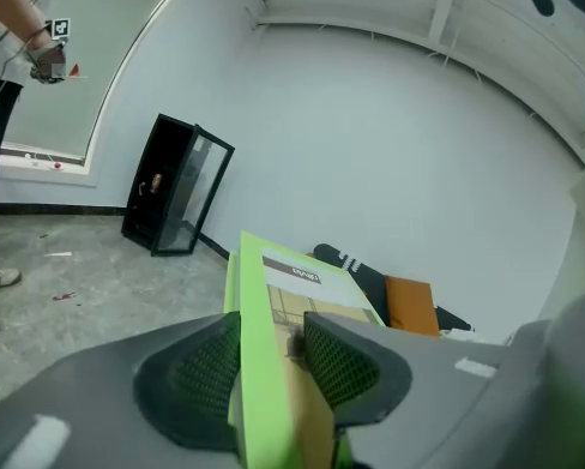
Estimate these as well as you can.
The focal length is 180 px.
What's the distance to the point at (139,179) from the camera position?
(1) 1636 millimeters
(2) 1105 millimeters
(2) 1105 millimeters
How far does the point at (380,97) lie from the point of view of this shot?
(1) 1252 millimeters
(2) 1781 millimeters
(1) 1252 millimeters
i need the depth for the point at (237,146)
(1) 1666 millimeters
(2) 2774 millimeters
(1) 1666 millimeters
What is the distance between the camera and the point at (347,324)?
(1) 53 millimeters
(2) 175 millimeters
(3) 96 millimeters
(4) 29 millimeters
(3) 96 millimeters
Can you see whether the point at (439,241) or the point at (410,316) is farther from the camera?
(1) the point at (439,241)
(2) the point at (410,316)
(1) the point at (439,241)
is the point at (140,281) further away than 500 millimeters from cam
(1) No
(2) Yes
(2) Yes
What's the spatial distance between the point at (380,97) and the point at (140,281)?
(1) 741 millimeters
(2) 1307 millimeters
(3) 2306 millimeters
(3) 2306 millimeters
